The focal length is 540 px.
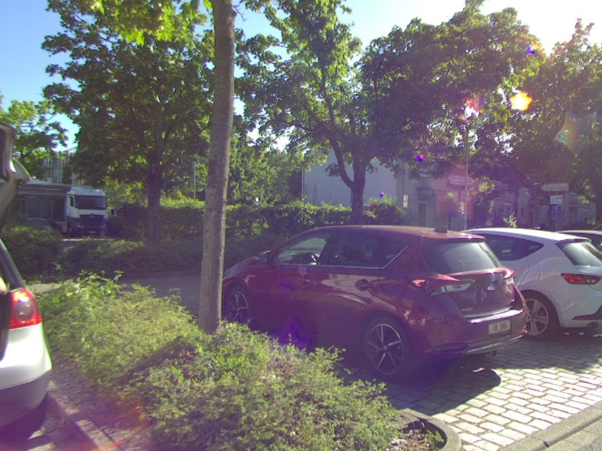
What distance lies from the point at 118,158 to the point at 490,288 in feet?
40.4

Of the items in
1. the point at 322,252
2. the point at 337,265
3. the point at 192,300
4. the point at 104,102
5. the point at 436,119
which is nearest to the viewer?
the point at 337,265

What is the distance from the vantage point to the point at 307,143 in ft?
62.4

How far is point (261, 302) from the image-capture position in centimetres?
683

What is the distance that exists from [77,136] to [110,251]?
4.05 meters

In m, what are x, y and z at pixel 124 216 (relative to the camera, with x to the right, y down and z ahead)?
(-9.55, -0.47, 29.76)

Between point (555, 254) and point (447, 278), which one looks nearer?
point (447, 278)

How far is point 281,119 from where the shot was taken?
19481 millimetres

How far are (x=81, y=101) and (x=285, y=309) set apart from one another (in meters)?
10.6

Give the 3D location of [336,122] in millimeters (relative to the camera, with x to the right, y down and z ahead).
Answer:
(1263, -3495, 18864)

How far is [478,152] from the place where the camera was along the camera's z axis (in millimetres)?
26579

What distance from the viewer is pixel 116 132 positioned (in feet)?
47.1

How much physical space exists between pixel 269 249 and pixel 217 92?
2546 mm

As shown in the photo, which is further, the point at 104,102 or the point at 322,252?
the point at 104,102

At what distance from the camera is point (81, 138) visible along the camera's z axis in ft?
46.2

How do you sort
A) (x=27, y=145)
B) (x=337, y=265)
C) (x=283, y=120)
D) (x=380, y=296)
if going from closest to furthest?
(x=380, y=296)
(x=337, y=265)
(x=283, y=120)
(x=27, y=145)

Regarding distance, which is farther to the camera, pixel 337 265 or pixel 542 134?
pixel 542 134

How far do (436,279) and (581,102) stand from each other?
24903 mm

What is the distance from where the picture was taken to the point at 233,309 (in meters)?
7.25

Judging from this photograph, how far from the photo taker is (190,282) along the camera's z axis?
11.0 meters

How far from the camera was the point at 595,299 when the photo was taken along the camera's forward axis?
6.63 metres

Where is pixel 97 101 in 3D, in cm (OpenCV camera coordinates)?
(-530, -312, 1440)

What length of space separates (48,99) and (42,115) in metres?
13.7
